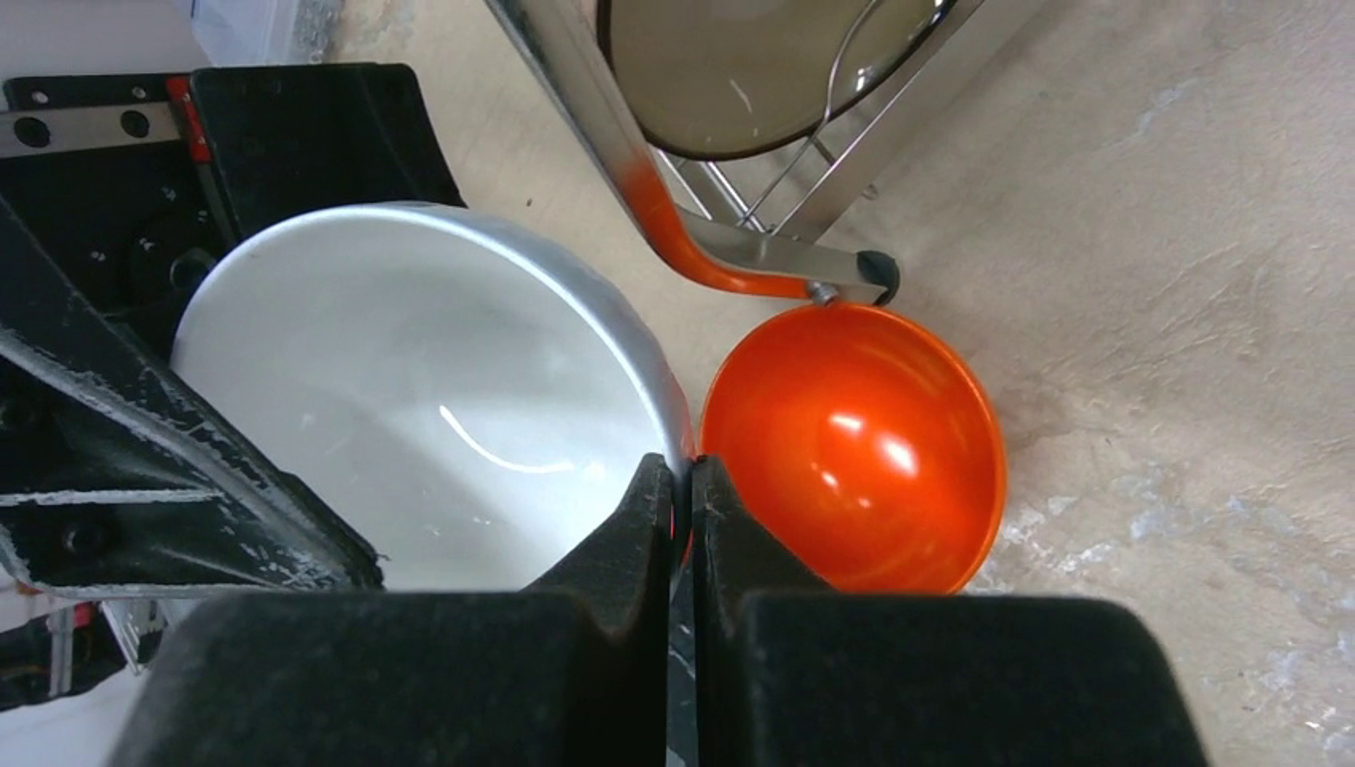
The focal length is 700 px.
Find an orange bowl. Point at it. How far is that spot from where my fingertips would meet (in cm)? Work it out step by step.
Where the fingertips would meet: pixel (683, 466), depth ≈ 15.0 cm
Orange bowl: pixel (849, 422), depth ≈ 26.5 cm
Forward = object depth − fingertip depth = 26.5 − 15.0 = 11.5 cm
Right of the fingertips ≈ 6.2 cm
Down from the fingertips ≈ -0.5 cm
Total distance = √(forward² + right² + down²) = √(11.5² + 6.2² + (-0.5)²) = 13.1 cm
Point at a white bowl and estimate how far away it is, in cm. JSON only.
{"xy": [435, 368], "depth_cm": 17.2}
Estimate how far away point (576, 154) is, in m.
0.38
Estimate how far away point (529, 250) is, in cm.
12.8
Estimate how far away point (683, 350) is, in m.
0.34
